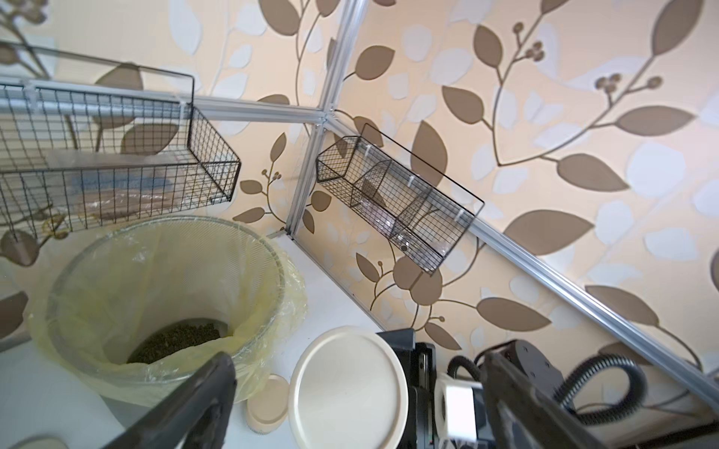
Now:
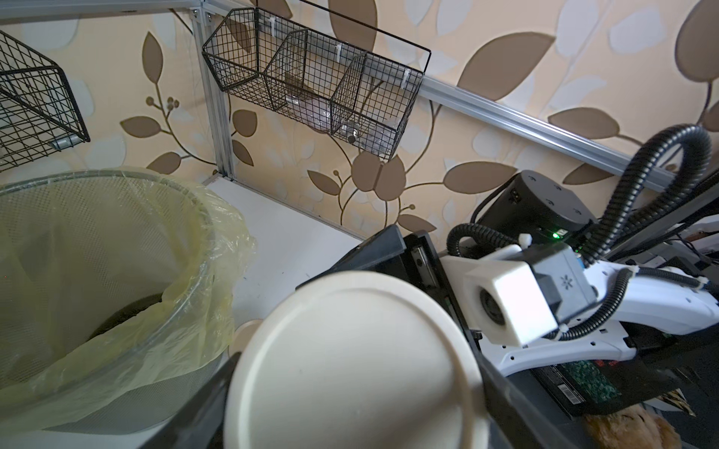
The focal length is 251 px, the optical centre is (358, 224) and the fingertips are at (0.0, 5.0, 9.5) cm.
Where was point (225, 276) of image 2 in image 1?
[279, 331]
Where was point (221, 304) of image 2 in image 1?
[268, 354]
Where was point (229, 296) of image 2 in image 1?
[273, 348]
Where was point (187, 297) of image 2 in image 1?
[254, 340]
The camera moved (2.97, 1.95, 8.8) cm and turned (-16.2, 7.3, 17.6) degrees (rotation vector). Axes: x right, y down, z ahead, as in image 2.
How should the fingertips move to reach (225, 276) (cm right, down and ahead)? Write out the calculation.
In image 1: (279, 331)
Lens distortion: small
Without the rotation = (279, 331) rotated by (16.2, -7.3, -17.6) degrees = (276, 280)
Shift in x = 276 - 225 = 51 px
Pixels from centre = 276 - 358 = -82 px
Depth = (focal length × move right - pixels from centre × move ahead) / shift = (251 × 2.97 - (-82) × 8.8) / 51 = (745.47 - (-721.6)) / 51 = 1467.07 / 51 = 28.8 cm
Right of the camera ≈ -15.3 cm
Down from the camera ≈ 5.7 cm
Offset = (right, down, depth) - fingertips = (-15.3, 5.7, 28.8) - (0.0, 5.0, 9.5) = (-15.3, 0.7, 19.3) cm
If I closed now, would that point be between the fingertips? no
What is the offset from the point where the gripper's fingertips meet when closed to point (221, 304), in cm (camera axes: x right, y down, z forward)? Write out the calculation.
In image 1: (268, 354)
Lens distortion: small
Without the rotation = (268, 354) rotated by (16.2, -7.3, -17.6) degrees = (274, 301)
Shift in x = 274 - 221 = 53 px
Pixels from centre = 274 - 358 = -84 px
Depth = (focal length × move right - pixels from centre × move ahead) / shift = (251 × 2.97 - (-84) × 8.8) / 53 = (745.47 - (-739.2)) / 53 = 1484.67 / 53 = 28.0 cm
Right of the camera ≈ -15.4 cm
Down from the camera ≈ 8.4 cm
Offset = (right, down, depth) - fingertips = (-15.4, 8.4, 28.0) - (0.0, 5.0, 9.5) = (-15.4, 3.4, 18.5) cm
If I closed now, would that point be between the fingertips? no
